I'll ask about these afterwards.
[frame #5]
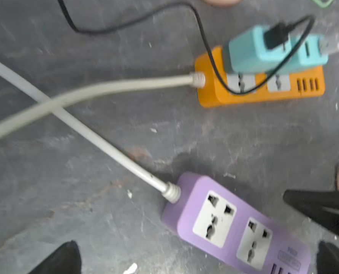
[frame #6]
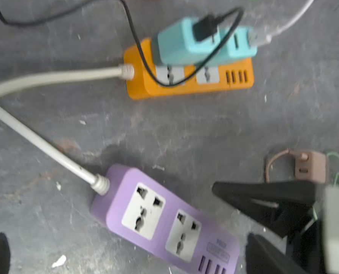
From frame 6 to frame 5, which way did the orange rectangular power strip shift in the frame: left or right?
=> right
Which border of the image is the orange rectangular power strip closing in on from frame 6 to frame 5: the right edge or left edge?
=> right edge
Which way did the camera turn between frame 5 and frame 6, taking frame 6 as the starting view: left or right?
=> left
